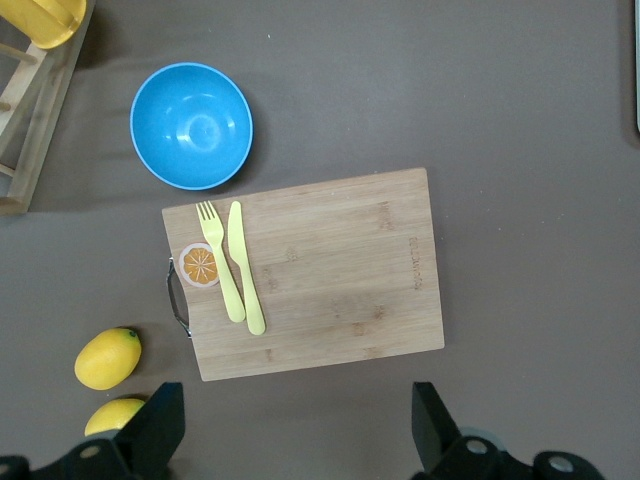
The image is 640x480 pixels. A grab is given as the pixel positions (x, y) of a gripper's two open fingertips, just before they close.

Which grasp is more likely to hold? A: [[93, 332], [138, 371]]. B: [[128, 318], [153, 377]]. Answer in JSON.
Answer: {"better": "A", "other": "slips"}

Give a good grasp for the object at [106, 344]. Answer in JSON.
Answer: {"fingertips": [[89, 331], [136, 379]]}

